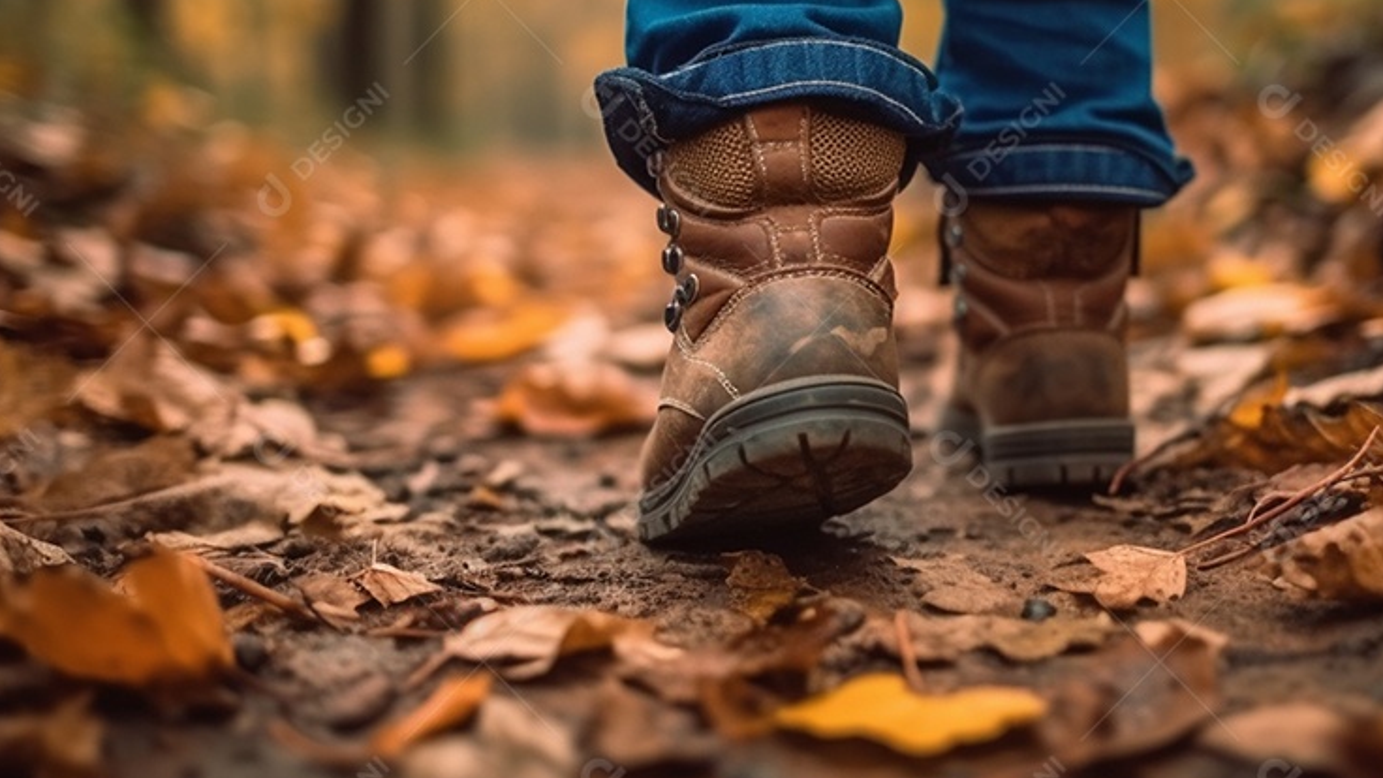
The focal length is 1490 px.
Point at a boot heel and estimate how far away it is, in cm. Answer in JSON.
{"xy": [782, 463], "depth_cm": 44.8}
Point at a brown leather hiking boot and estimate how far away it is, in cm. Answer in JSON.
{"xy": [775, 327], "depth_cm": 46.5}
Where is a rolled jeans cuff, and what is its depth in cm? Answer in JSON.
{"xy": [767, 83], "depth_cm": 46.4}
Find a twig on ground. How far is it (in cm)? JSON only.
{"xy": [1295, 497], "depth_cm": 46.8}
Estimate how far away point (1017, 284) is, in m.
0.589
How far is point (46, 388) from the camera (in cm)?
57.2
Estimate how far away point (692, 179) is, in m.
0.484
